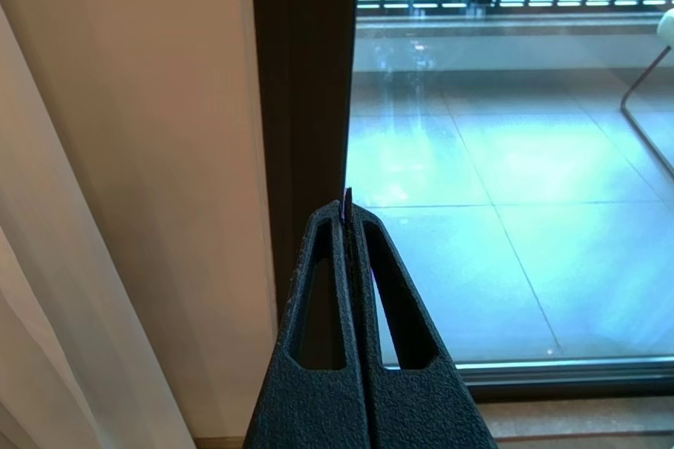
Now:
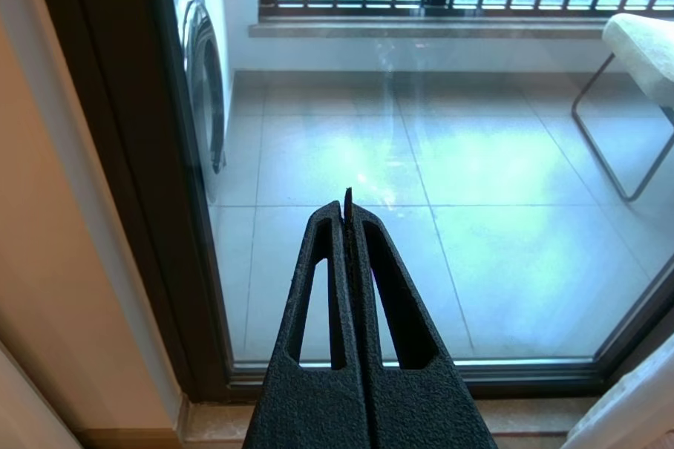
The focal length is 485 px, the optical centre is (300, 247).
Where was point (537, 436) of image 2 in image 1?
[641, 435]
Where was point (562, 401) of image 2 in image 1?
[661, 399]
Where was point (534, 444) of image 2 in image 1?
[640, 443]
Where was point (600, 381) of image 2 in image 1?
out of view
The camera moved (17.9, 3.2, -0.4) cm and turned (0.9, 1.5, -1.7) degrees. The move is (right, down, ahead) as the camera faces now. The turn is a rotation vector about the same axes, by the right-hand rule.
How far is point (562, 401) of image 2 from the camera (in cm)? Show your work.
In image 1: (661, 399)
Lens distortion: too large to triangulate
Depth by eye: about 110.4 cm
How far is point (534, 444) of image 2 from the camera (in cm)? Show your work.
In image 1: (640, 443)
Lens distortion: too large to triangulate
Depth by eye: about 104.9 cm
